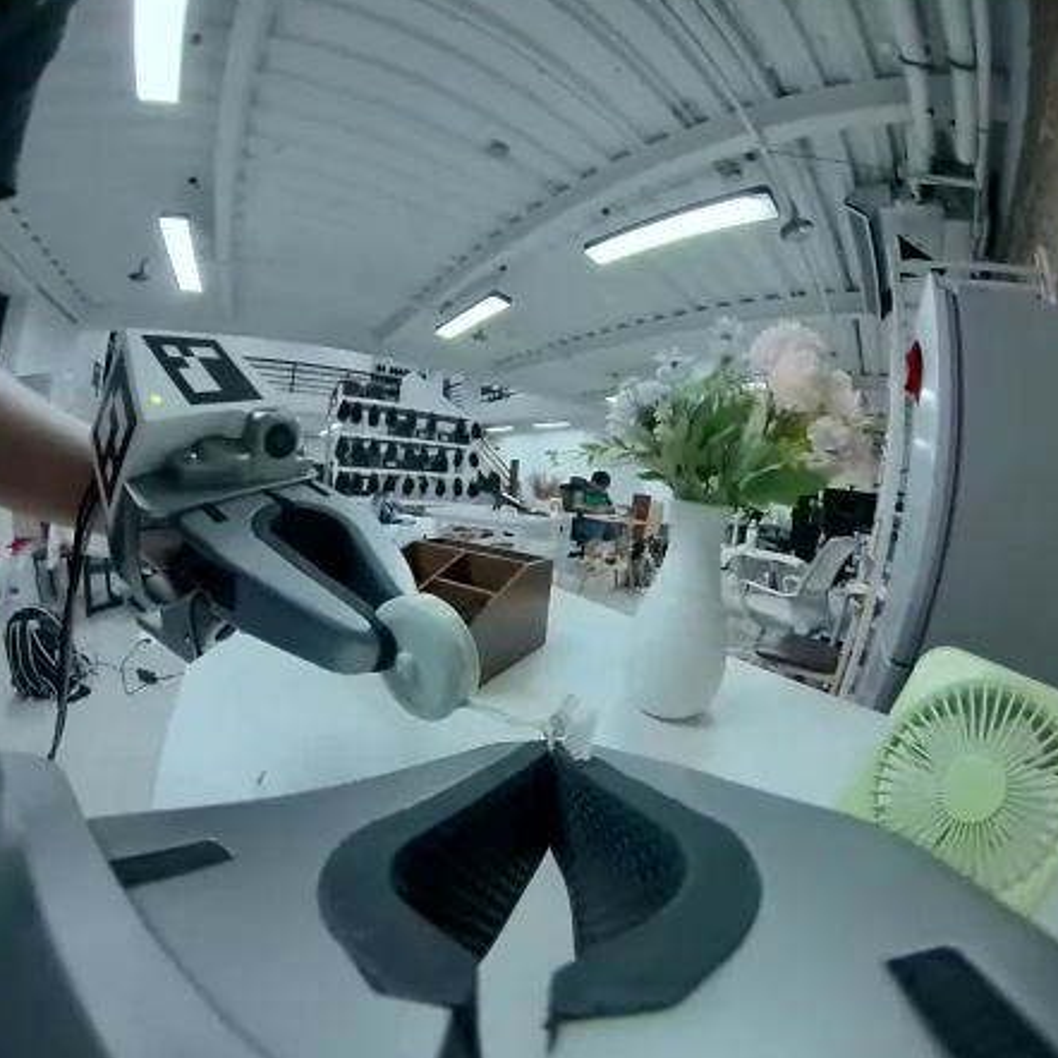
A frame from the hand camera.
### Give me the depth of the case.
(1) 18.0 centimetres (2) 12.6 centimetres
(2)

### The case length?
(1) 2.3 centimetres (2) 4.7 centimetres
(2)

